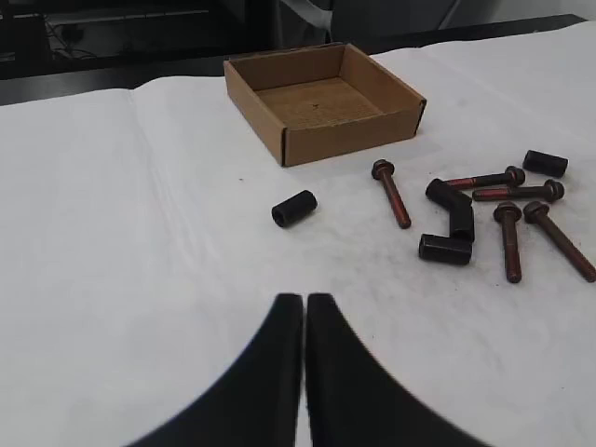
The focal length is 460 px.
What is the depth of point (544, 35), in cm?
72.3
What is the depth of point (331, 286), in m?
0.312
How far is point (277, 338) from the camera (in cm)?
9.1
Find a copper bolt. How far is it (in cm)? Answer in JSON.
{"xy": [507, 213], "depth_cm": 36.2}
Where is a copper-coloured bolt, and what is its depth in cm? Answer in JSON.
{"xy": [514, 176], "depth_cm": 40.1}
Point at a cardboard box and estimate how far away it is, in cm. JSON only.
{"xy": [318, 102], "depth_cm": 51.0}
